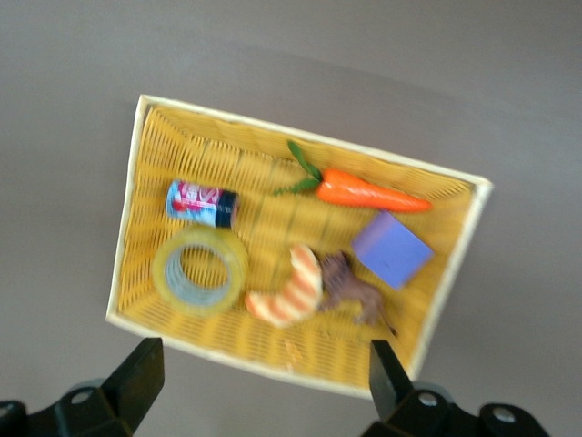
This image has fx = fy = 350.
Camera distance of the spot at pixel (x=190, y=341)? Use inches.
17.1 inches
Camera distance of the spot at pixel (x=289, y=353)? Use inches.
17.8 inches
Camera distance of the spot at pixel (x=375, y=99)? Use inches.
16.7 inches
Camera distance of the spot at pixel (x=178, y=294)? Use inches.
17.5 inches
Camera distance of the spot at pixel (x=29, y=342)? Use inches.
20.4 inches
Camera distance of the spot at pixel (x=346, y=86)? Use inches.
16.6 inches
